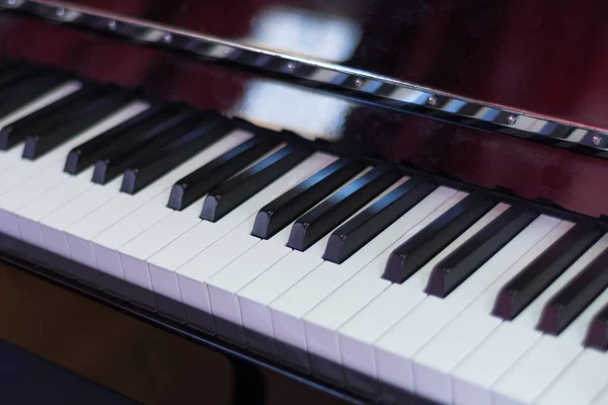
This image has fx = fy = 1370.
(1) How far apart, point to point, are the black key located at <375, 219> and the piano key located at <307, 301>? Answer in inches.
Solution: Approx. 3.2 in.
(2) Distance of the piano key located at <307, 301> from the lens? Answer in inches.
Solution: Approx. 29.3 in.
